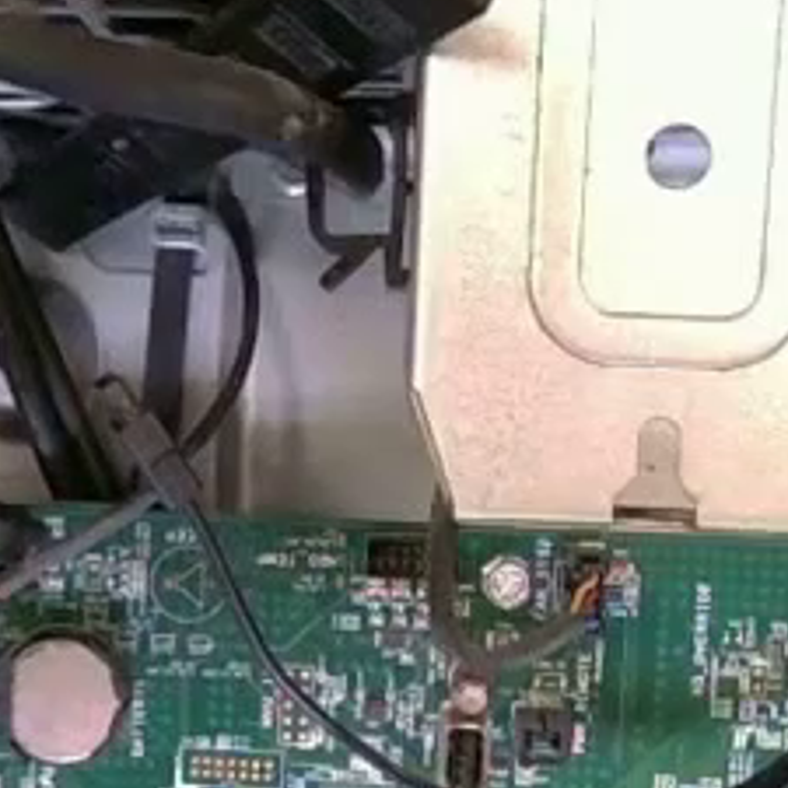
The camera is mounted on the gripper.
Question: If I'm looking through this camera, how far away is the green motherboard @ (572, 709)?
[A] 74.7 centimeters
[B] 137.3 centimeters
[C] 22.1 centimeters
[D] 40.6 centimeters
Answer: C

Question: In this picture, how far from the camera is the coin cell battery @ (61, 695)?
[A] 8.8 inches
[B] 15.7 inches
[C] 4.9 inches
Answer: A

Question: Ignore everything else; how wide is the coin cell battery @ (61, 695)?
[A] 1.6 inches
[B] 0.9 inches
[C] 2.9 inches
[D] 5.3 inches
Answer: B

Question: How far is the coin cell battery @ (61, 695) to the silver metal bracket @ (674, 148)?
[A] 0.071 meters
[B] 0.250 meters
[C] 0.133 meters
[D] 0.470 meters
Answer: C

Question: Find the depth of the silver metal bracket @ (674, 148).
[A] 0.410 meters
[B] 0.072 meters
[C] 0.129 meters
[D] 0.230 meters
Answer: C

